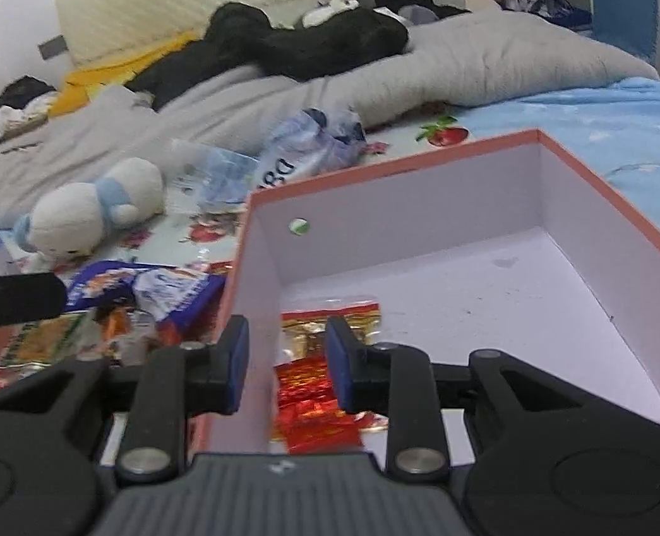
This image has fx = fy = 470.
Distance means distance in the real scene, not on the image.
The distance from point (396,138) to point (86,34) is 69.5 inches.
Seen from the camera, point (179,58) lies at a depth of 42.4 inches.
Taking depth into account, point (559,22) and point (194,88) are 57.6 inches apart.
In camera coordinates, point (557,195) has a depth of 16.7 inches.
